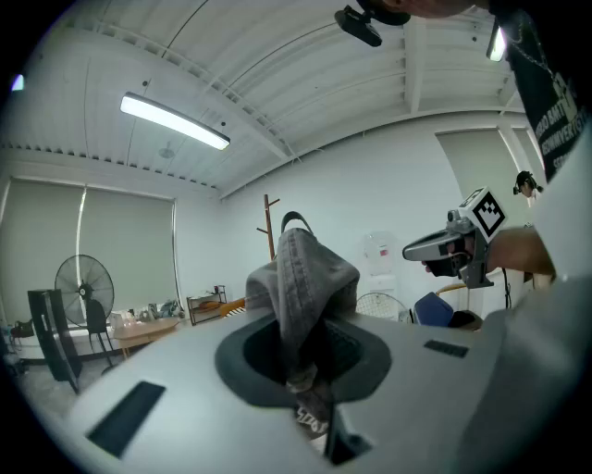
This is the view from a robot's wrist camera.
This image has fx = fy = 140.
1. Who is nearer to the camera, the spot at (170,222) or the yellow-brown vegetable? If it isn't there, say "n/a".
n/a
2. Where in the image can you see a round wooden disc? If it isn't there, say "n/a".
n/a
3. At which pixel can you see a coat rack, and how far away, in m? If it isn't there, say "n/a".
(268,223), 1.03 m
